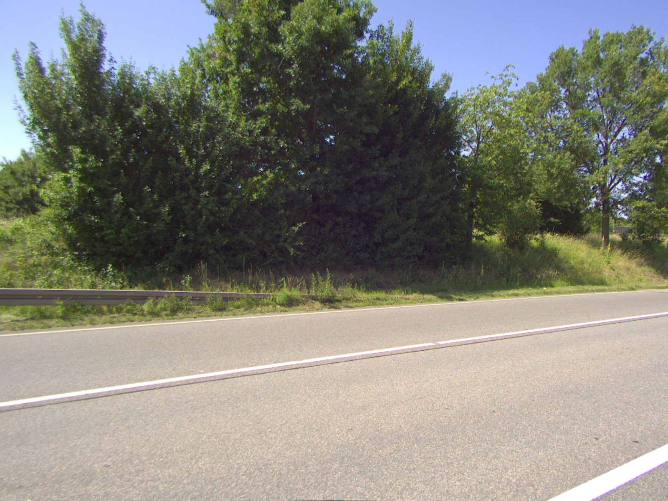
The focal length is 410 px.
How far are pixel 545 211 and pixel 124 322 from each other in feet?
134

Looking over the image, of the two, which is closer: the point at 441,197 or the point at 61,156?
the point at 61,156

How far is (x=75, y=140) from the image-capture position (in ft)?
37.7

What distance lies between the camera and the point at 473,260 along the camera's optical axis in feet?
63.9

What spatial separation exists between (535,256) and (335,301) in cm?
1567

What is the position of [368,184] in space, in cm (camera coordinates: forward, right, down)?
(1607, 134, -247)

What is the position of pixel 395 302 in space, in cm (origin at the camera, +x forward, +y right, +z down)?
(1141, 172, 140)

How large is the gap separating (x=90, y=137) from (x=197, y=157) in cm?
295

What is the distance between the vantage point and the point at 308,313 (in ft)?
30.8

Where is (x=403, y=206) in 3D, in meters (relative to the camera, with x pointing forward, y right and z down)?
(16.26, 2.78, -1.66)

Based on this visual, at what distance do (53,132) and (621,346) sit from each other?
1383cm

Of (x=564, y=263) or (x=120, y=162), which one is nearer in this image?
(x=120, y=162)

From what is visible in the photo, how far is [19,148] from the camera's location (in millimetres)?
42683

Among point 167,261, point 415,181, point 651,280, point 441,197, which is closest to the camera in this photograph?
point 167,261

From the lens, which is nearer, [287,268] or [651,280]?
[287,268]

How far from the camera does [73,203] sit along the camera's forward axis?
1154 cm

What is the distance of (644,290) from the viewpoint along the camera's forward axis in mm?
16976

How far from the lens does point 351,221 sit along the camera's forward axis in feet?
53.3

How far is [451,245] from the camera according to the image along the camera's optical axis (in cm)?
1925

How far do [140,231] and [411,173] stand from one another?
9.88m

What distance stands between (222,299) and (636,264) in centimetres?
2672

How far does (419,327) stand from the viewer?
7.82 m

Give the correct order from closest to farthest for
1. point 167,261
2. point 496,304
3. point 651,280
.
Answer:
point 496,304 → point 167,261 → point 651,280
